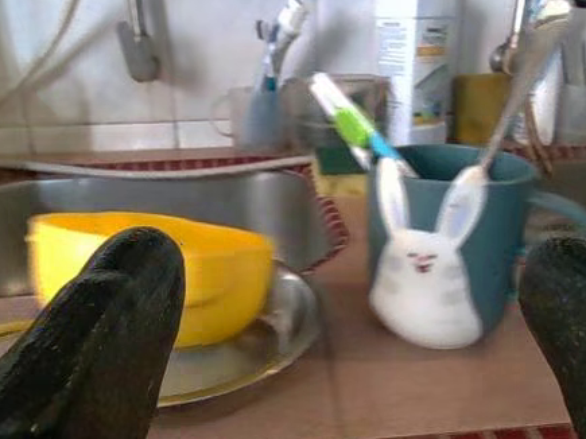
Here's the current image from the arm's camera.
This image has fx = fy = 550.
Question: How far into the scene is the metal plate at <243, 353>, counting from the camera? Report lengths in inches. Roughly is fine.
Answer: I'd estimate 10 inches.

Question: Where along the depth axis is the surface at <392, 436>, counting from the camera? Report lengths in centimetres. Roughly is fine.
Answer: Maybe 23 centimetres.

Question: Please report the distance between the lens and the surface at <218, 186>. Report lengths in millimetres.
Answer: I'd estimate 672 millimetres.

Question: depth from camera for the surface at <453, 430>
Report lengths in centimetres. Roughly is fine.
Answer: The depth is 23 centimetres.

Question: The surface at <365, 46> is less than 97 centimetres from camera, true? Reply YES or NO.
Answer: YES

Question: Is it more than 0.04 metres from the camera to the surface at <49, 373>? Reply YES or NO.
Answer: YES

